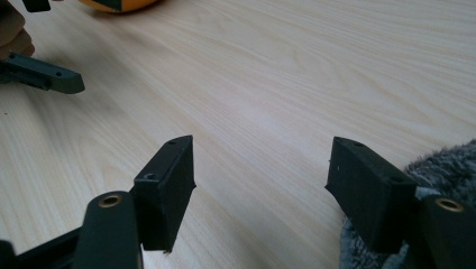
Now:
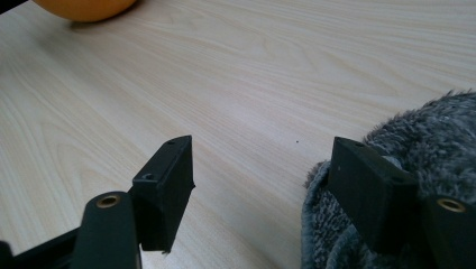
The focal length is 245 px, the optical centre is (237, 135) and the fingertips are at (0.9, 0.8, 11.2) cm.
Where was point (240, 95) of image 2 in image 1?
[270, 106]
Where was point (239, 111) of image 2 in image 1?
[269, 122]
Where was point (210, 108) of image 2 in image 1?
[238, 115]
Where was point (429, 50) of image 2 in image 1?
[464, 81]
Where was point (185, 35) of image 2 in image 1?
[213, 37]
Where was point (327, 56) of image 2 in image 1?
[359, 76]
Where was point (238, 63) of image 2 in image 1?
[268, 72]
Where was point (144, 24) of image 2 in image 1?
[171, 21]
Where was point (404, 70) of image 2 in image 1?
[438, 98]
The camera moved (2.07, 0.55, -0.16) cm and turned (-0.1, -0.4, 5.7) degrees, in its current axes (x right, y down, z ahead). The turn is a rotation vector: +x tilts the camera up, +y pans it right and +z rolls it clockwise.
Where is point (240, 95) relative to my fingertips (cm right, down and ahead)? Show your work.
In image 1: (270, 106)
Lens distortion: small
Corrected for the turn = (270, 106) rotated by (0.1, 0.4, -5.7) degrees = (269, 102)
Parallax in x = 269 - 240 = 29 px
Pixels from centre = 269 - 237 = 32 px
Depth = (focal length * move right - pixels from centre * move ahead) / parallax = (245 * 2.07 - 32 * (-0.16)) / 29 = (507.15 - (-5.12)) / 29 = 512.27 / 29 = 17.7 cm
Right of the camera = (x - centre x) * depth / focal length = (240 - 237) * 17.7 / 245 = 0.2 cm
Down from the camera = (y - centre y) * depth / focal length = (95 - 135) * 17.7 / 245 = -2.9 cm
Offset = (right, down, depth) - fingertips = (0.2, -2.9, 17.7) - (0.9, 0.8, 11.2) = (-0.7, -3.7, 6.5) cm
Is that point where the fingertips would close? no
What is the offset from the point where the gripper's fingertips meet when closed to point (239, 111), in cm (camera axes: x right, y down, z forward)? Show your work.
In image 1: (269, 122)
Lens distortion: small
Corrected for the turn = (269, 122) rotated by (0.1, 0.4, -5.7) degrees = (269, 118)
Parallax in x = 269 - 239 = 30 px
Pixels from centre = 269 - 237 = 32 px
Depth = (focal length * move right - pixels from centre * move ahead) / parallax = (245 * 2.07 - 32 * (-0.16)) / 30 = (507.15 - (-5.12)) / 30 = 512.27 / 30 = 17.1 cm
Right of the camera = (x - centre x) * depth / focal length = (239 - 237) * 17.1 / 245 = 0.1 cm
Down from the camera = (y - centre y) * depth / focal length = (111 - 135) * 17.1 / 245 = -1.7 cm
Offset = (right, down, depth) - fingertips = (0.1, -1.7, 17.1) - (0.9, 0.8, 11.2) = (-0.8, -2.5, 5.9) cm
Is that point where the fingertips would close? no
